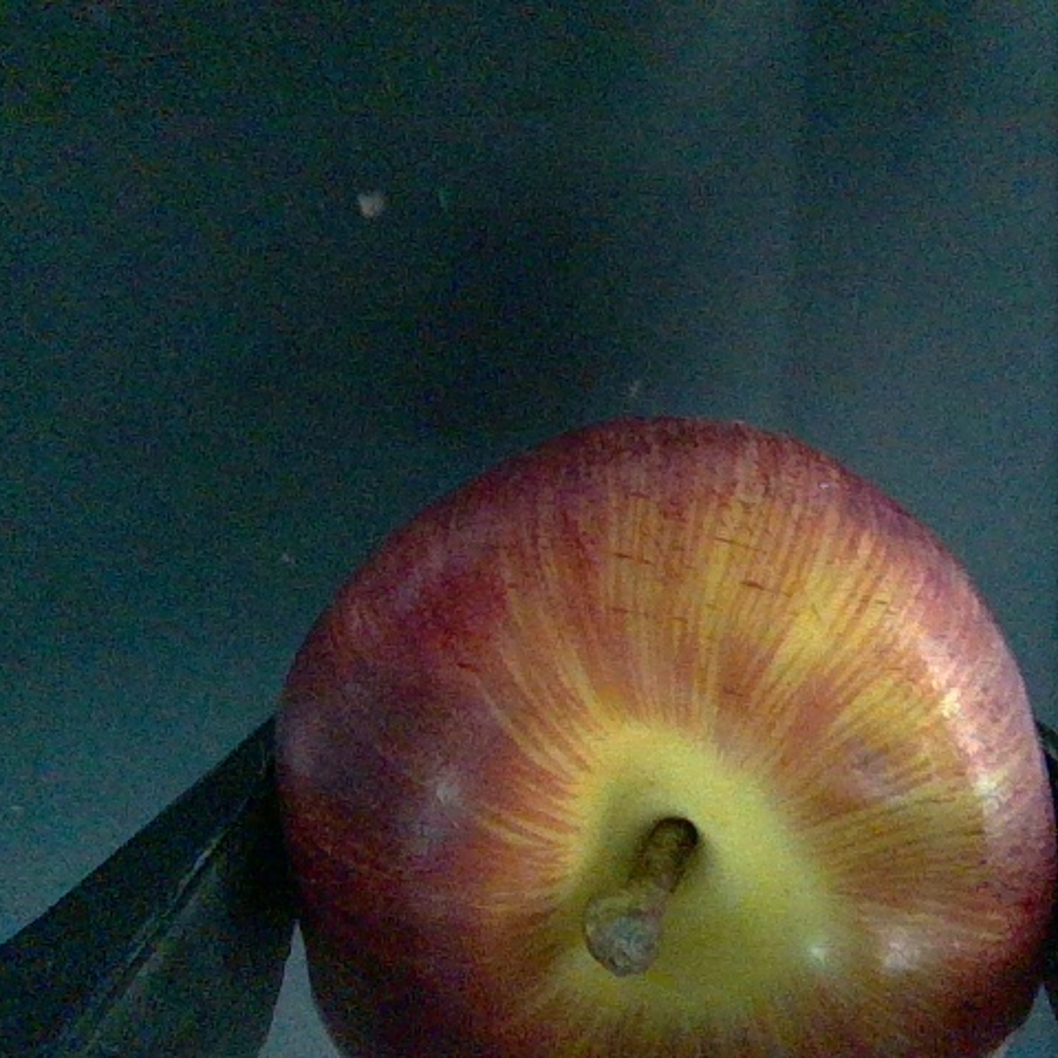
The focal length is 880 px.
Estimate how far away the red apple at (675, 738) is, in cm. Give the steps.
Real size ≈ 6.5 cm
Opposite edges: (278, 738), (1034, 738)
Size in the image = 1034 − 278 = 756 px
Depth = focal length × real size / size in the image = 880 × 6.5 / 756 = 7.6 cm
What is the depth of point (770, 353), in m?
0.30
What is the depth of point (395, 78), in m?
0.30
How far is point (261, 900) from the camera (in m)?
0.08
